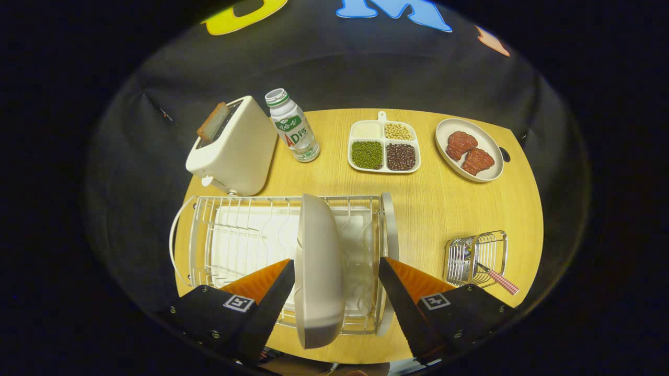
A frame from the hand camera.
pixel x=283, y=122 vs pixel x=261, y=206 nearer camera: pixel x=283, y=122
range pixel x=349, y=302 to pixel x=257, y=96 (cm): 69.1
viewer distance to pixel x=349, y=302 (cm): 23.5
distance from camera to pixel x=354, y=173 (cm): 33.9
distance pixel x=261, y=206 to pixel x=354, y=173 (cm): 20.6
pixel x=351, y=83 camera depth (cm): 41.6
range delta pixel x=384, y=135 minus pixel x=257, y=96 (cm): -8.7
